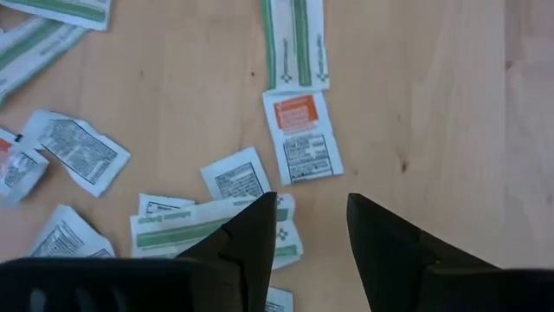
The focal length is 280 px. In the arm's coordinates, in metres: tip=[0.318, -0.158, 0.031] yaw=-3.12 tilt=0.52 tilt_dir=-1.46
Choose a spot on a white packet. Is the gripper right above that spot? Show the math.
White packet: at (235, 177)
Spot straight below the gripper: (302, 206)
Offset right in the picture ≈ -0.035 m
Offset up in the picture ≈ 0.016 m
Picture right, in the arm's axes = (cos(yaw), sin(yaw)) = (cos(-3.12), sin(-3.12)) = (-1.000, -0.022)
Picture up, in the arm's axes = (-sin(yaw), cos(yaw)) = (0.022, -1.000)
Move = offset right × picture right + offset up × picture up = -0.035 × (-1.000, -0.022) + 0.016 × (0.022, -1.000) = (0.035, -0.015) m
Target = tip + move = (0.318, -0.158) + (0.035, -0.015) = (0.353, -0.173) m
Length of the move = √(0.035² + (-0.015)²) = 0.038 m
Lined up (within 0.02 m)? 0.038 ≥ 0.02, so no
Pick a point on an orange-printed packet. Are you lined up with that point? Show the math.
Orange-printed packet: at (306, 150)
Spot straight below the gripper: (302, 206)
Offset right in the picture ≈ 0.003 m
Offset up in the picture ≈ 0.029 m
Picture right, in the arm's axes = (cos(yaw), sin(yaw)) = (cos(-3.12), sin(-3.12)) = (-1.000, -0.022)
Picture up, in the arm's axes = (-sin(yaw), cos(yaw)) = (0.022, -1.000)
Move = offset right × picture right + offset up × picture up = 0.003 × (-1.000, -0.022) + 0.029 × (0.022, -1.000) = (-0.002, -0.029) m
Target = tip + move = (0.318, -0.158) + (-0.002, -0.029) = (0.316, -0.187) m
Length of the move = √((-0.002)² + (-0.029)²) = 0.029 m
Lined up (within 0.02 m)? 0.029 ≥ 0.02, so no
